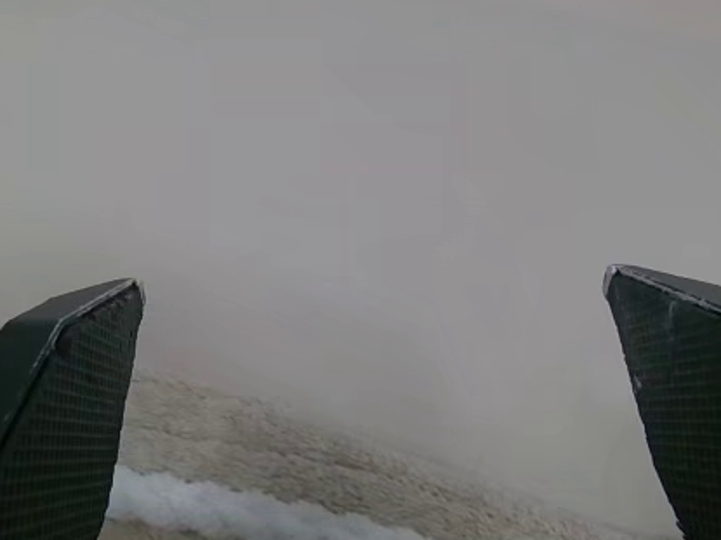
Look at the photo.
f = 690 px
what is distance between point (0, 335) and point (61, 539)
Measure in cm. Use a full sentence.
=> The distance of point (0, 335) from point (61, 539) is about 2.2 cm.
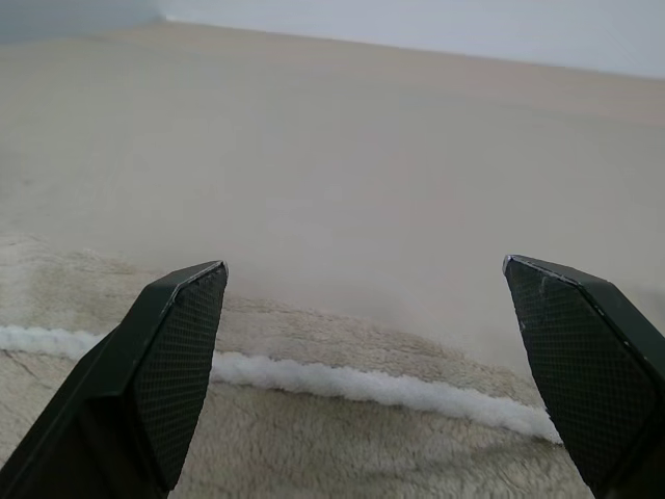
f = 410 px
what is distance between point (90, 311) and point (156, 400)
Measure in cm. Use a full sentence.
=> The distance of point (90, 311) from point (156, 400) is about 11.8 cm.
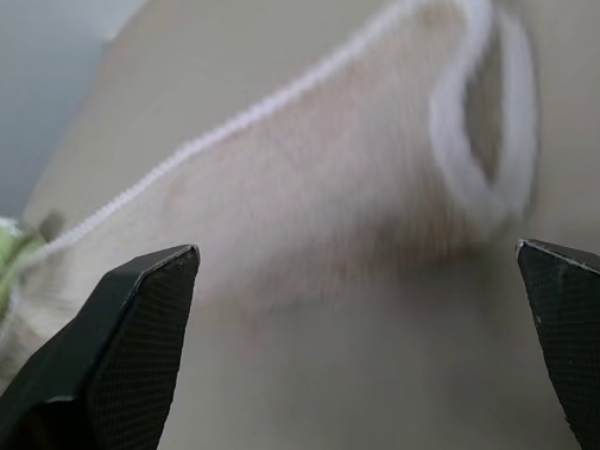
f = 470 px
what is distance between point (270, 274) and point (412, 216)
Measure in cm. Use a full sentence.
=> The distance of point (270, 274) from point (412, 216) is about 6.6 cm.
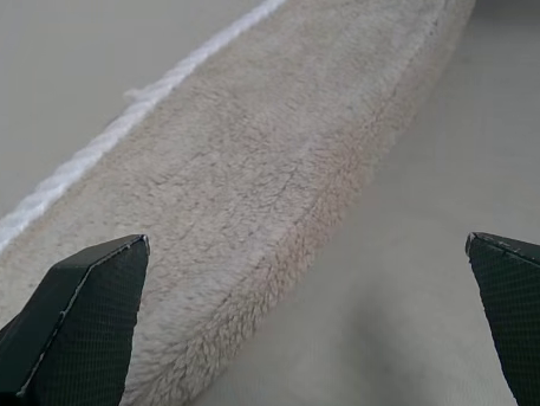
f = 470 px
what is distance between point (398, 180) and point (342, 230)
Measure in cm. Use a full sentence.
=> The distance of point (398, 180) from point (342, 230) is about 3.2 cm.
